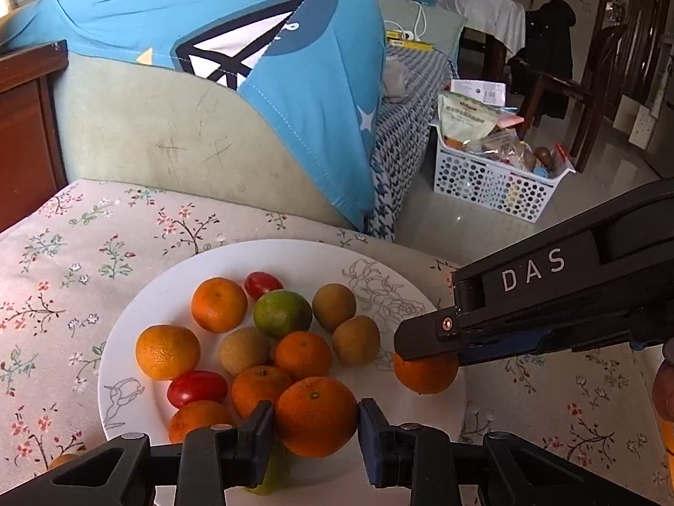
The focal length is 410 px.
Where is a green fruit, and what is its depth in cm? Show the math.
Pixel: (281, 312)
Endpoints: (254, 322), (309, 303)
Apparent size = √((309 - 254)² + (322 - 303)²) = 58 px
True size ≈ 3.3 cm
Depth = focal length · true size / apparent size = 410 · 3.3 / 58 = 23.3 cm
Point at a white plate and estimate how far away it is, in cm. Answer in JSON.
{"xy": [329, 489], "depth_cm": 17.4}
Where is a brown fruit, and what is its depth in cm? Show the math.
Pixel: (356, 337)
Endpoints: (336, 353), (379, 331)
Apparent size = √((379 - 336)² + (353 - 331)²) = 48 px
True size ≈ 2.6 cm
Depth = focal length · true size / apparent size = 410 · 2.6 / 48 = 22.2 cm
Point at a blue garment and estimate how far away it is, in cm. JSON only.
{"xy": [311, 68], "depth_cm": 24.8}
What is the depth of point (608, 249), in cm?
7.8
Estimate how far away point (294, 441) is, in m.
0.13
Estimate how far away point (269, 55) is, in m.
0.25
